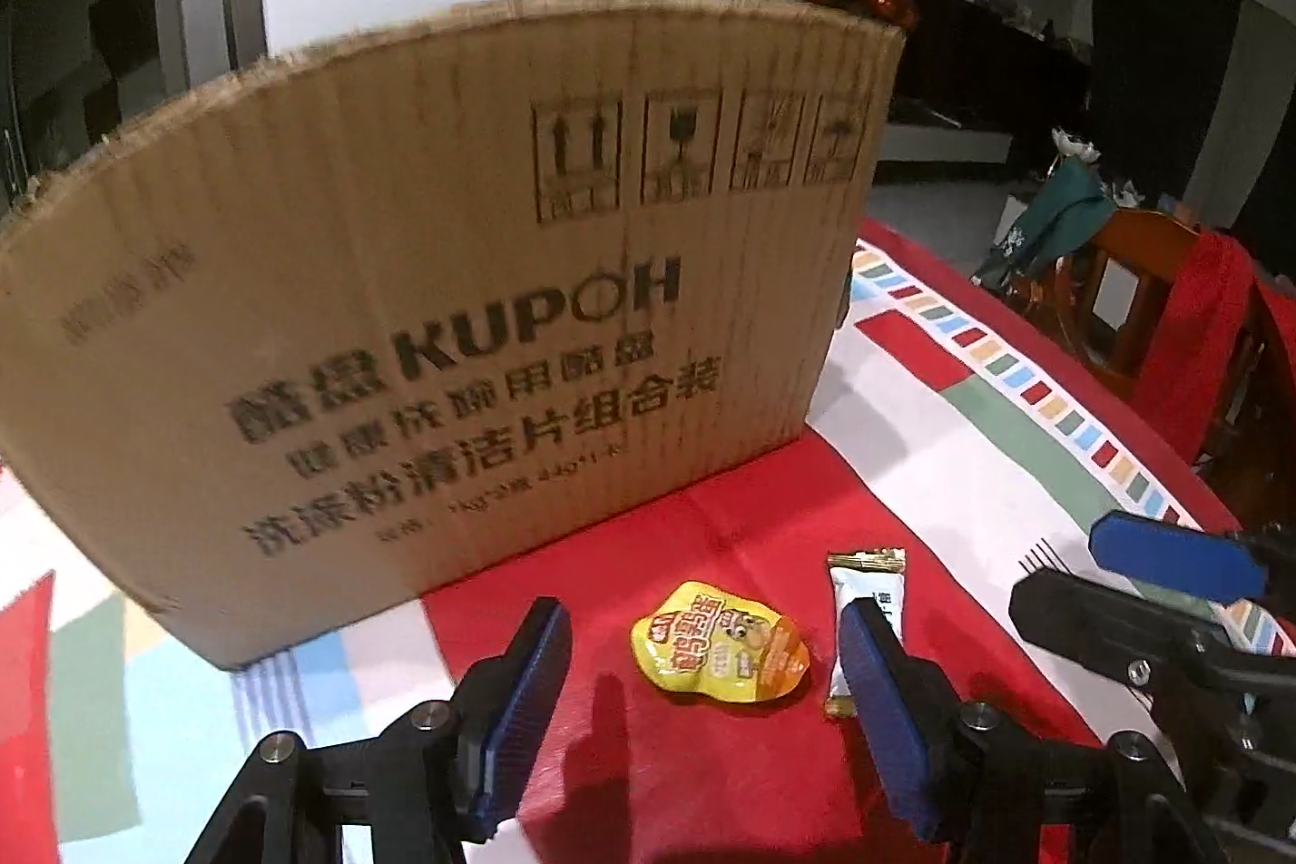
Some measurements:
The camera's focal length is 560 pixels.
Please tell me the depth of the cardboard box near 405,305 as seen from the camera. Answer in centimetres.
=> approx. 8.9 centimetres
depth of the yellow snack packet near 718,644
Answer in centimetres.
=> approx. 13.9 centimetres
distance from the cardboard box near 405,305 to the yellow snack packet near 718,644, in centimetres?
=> approx. 10.8 centimetres
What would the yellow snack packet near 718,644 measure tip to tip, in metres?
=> approx. 0.046 metres
